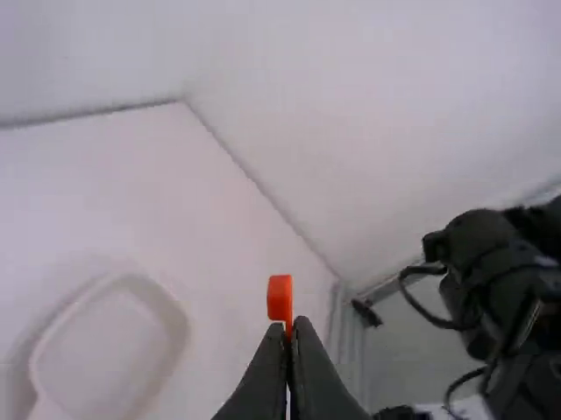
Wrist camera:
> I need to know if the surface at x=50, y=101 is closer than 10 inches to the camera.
no
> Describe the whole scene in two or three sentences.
A dark gripper reaches up from the bottom edge over a white surface, with a small orange-red block at its tip. A pale, shallow dish with rounded corners sits at the lower left. Black robot equipment with cables is on the right, in front of plain pale walls.
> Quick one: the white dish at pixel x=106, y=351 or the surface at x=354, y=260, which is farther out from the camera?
the surface at x=354, y=260
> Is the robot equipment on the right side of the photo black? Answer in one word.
Yes
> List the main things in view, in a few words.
Pale dish, orange-red block, dark gripper, black robot equipment, white table
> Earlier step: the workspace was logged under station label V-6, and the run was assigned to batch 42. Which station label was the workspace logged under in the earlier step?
V-6
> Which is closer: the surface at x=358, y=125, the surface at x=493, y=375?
the surface at x=493, y=375
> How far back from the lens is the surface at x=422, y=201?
about 35.5 inches
